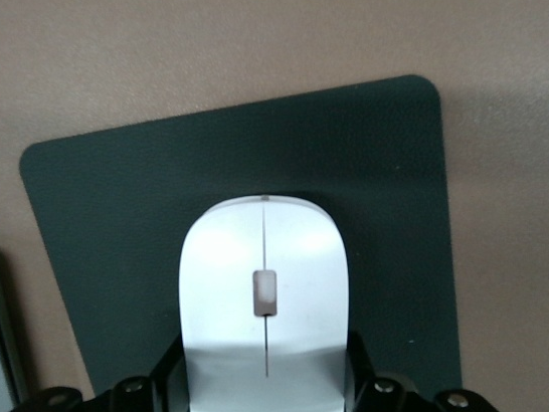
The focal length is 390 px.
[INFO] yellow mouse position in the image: yellow mouse not visible
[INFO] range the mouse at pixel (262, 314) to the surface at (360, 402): 42 millimeters
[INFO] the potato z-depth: not in this picture
